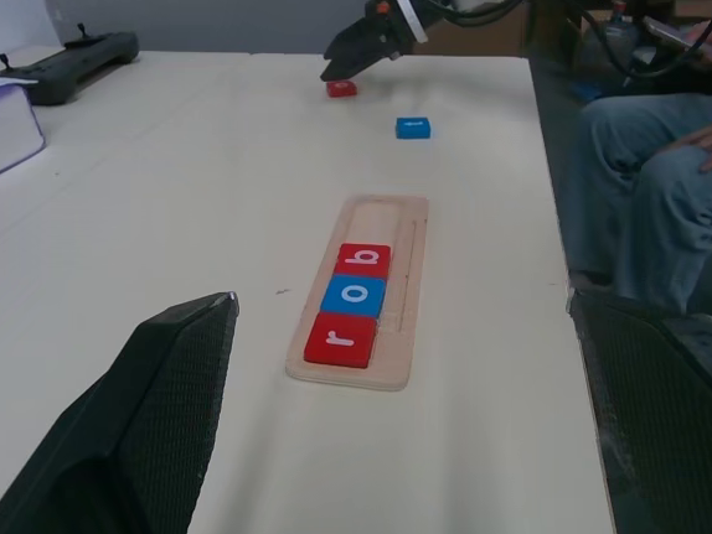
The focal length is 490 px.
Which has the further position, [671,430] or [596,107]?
[596,107]

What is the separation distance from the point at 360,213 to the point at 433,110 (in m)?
0.21

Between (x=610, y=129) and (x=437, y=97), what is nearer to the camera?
(x=437, y=97)

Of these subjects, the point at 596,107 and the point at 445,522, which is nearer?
the point at 445,522

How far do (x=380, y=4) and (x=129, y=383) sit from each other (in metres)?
0.50

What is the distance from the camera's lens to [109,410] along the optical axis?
0.06 m

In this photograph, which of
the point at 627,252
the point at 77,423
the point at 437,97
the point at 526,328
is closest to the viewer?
the point at 77,423

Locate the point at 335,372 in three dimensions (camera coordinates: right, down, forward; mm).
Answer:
(-10, 53, 247)

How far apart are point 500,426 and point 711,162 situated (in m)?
0.93

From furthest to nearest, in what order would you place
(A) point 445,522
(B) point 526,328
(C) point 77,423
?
(B) point 526,328 → (A) point 445,522 → (C) point 77,423

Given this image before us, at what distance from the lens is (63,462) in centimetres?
5.7

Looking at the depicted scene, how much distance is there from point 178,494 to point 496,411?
18.3 centimetres

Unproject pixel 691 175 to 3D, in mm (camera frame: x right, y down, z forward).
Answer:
(632, -173, 884)

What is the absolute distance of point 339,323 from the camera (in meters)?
0.26

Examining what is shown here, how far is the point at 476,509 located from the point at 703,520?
0.474 ft

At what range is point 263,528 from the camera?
0.19m

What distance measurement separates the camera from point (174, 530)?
0.232 feet

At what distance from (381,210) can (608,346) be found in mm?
287

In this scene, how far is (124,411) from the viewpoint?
2.44 inches

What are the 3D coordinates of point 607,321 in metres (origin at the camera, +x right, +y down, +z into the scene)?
(0.046, 0.010, 0.088)

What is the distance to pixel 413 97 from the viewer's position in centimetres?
54.8

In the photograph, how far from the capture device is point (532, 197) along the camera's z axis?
1.227 ft

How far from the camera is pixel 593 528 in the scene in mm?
182
